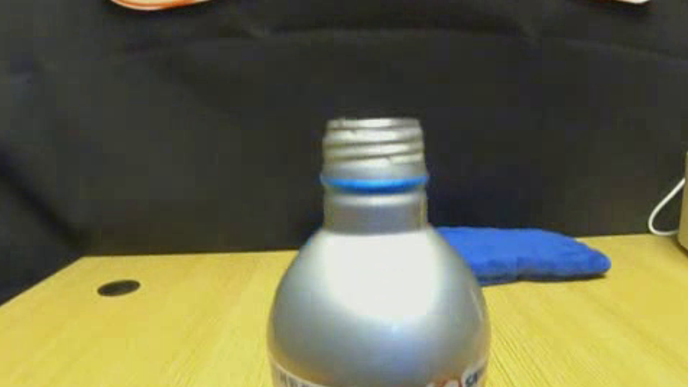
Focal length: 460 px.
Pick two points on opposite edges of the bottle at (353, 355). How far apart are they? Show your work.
Real size ~ 5.0 cm
Opposite edges: (271, 355), (486, 355)
Size in the image = 486 - 271 = 215 px
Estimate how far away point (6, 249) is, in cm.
53.7
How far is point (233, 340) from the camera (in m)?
0.348
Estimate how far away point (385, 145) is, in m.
0.096
